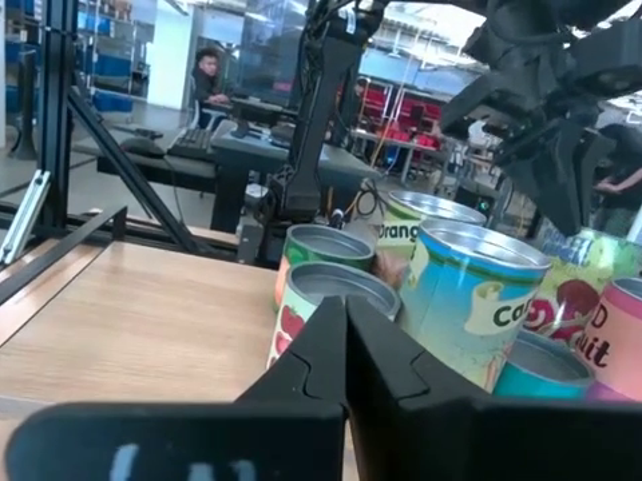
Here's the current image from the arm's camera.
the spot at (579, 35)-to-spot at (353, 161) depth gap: 103.7 cm
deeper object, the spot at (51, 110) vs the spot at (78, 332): the spot at (51, 110)
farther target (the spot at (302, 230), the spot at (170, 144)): the spot at (170, 144)
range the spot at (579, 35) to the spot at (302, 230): 27.4 cm
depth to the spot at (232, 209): 117.5 cm
